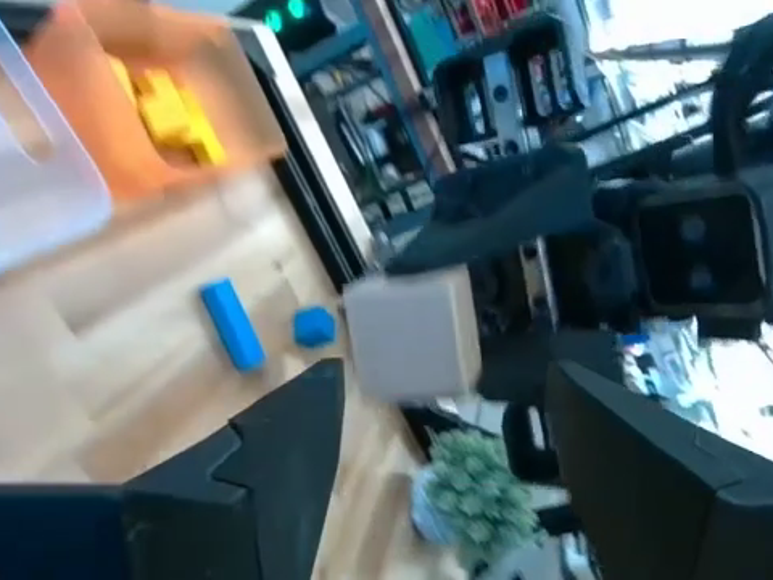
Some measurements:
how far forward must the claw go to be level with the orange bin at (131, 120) About 0.246 m, forward only.
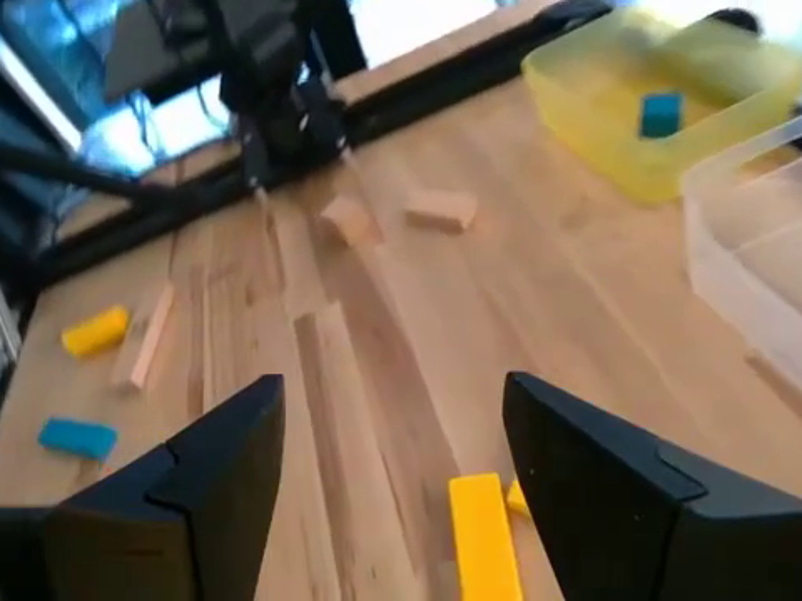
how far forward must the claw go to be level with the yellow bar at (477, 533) About 0.133 m, forward only.
